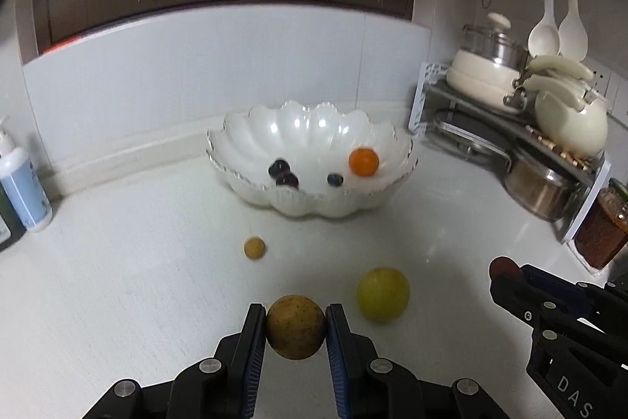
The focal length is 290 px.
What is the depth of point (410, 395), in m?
0.063
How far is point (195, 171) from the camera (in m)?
0.420
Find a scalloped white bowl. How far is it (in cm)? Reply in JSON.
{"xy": [317, 139], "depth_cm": 46.4}
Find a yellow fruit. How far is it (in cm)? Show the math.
Pixel: (382, 293)
Edge pixels: (383, 267), (383, 322)
Size in pixels = 322 - 267 = 55 px
Real size ≈ 4.7 cm
Distance = focal length × real size / size in pixels = 290 × 4.7 / 55 = 24.8 cm
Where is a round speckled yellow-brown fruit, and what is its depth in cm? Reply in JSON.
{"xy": [297, 327], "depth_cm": 10.7}
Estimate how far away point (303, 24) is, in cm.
37.9
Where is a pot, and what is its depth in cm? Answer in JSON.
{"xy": [489, 61], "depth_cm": 34.2}
